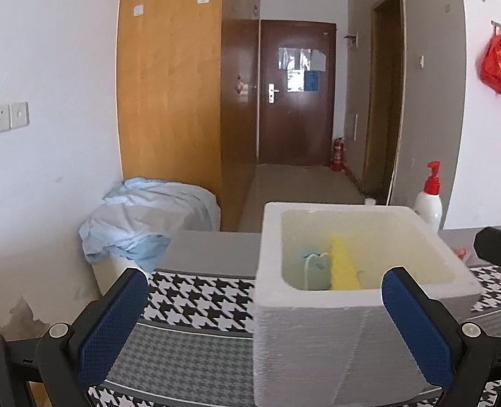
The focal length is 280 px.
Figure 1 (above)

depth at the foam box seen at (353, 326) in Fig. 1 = 17 centimeters
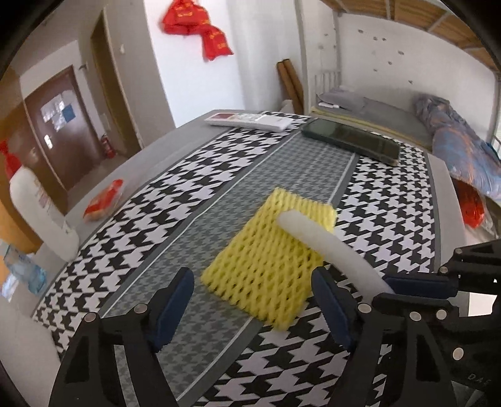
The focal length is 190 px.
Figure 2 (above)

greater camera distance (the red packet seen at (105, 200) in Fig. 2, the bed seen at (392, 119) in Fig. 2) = The bed
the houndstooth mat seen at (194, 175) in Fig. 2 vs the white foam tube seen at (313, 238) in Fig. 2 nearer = The white foam tube
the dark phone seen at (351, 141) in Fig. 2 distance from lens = 25 centimeters
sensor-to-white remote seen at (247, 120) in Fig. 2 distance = 32 centimeters
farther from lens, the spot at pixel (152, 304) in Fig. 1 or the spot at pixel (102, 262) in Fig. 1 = The spot at pixel (102, 262) in Fig. 1
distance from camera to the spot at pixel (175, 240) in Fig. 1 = 57 centimeters
